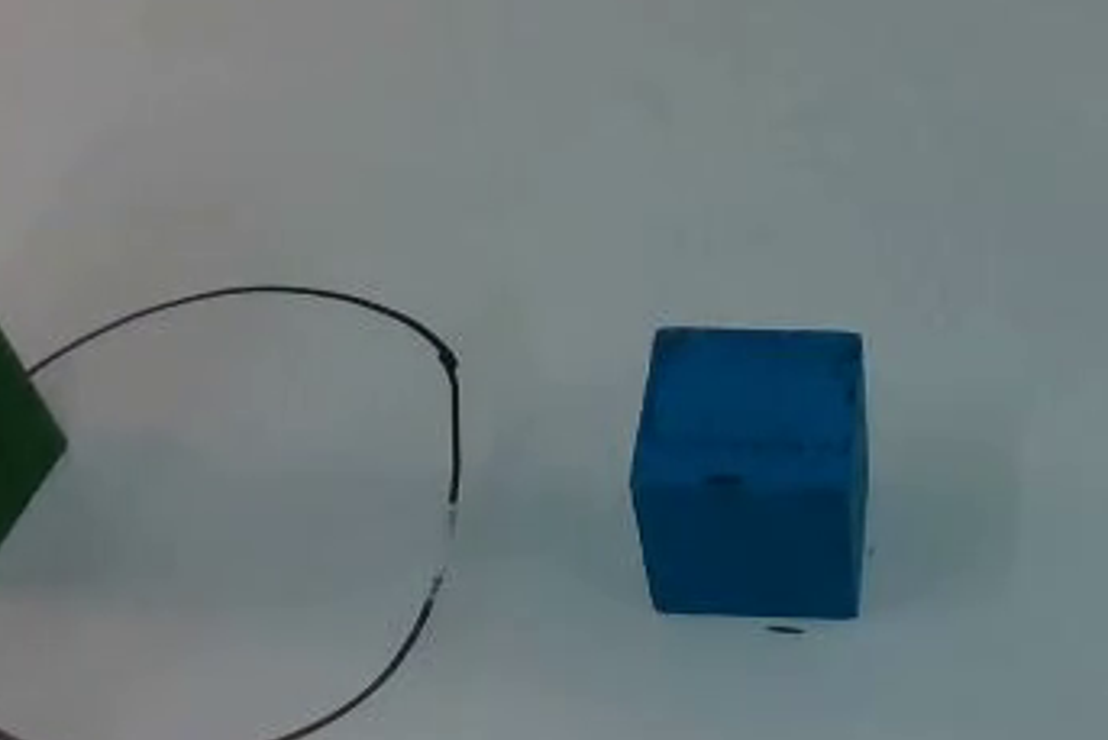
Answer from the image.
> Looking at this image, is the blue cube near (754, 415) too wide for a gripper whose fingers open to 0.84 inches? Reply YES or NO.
YES.
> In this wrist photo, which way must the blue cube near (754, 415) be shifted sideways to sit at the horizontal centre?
Left.
